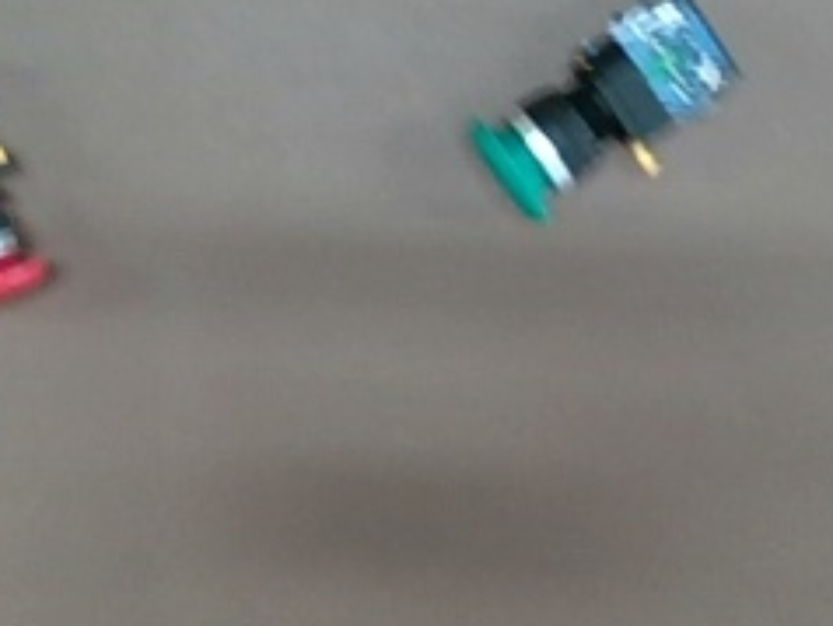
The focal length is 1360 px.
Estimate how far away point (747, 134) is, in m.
0.436
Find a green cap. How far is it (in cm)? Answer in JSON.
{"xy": [505, 148], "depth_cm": 41.7}
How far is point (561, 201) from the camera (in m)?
0.441
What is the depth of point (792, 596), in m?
0.468
